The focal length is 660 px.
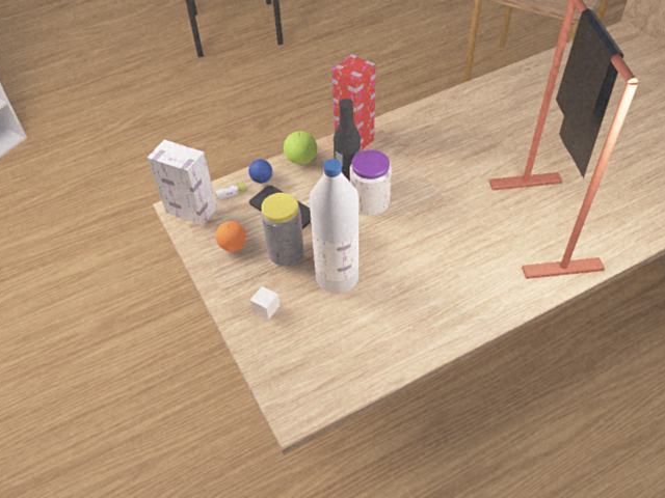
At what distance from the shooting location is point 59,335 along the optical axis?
2.098 meters

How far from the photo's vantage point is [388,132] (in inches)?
65.25

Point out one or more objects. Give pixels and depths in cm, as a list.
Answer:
- box (183,182): 137.7 cm
- block (265,302): 128.3 cm
- ball (260,171): 150.8 cm
- jar (371,181): 138.9 cm

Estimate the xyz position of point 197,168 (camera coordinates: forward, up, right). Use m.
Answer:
(1.373, 0.168, -0.281)

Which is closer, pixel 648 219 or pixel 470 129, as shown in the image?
pixel 648 219

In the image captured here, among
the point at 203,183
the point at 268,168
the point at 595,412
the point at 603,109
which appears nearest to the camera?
the point at 603,109

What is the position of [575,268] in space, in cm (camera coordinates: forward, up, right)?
(134.7, -3.9, 48.9)

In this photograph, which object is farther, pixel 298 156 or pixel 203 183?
pixel 298 156

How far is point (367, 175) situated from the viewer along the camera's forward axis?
1379mm

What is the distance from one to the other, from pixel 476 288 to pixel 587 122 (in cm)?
38.2

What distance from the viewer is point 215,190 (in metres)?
1.544

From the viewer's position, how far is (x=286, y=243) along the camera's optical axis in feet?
4.346

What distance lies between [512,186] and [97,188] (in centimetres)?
167.2

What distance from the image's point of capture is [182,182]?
1.379 metres

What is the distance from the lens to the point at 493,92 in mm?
1745

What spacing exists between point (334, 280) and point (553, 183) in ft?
1.899

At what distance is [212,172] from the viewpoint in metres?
2.567

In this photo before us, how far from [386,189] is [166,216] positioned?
0.500 m
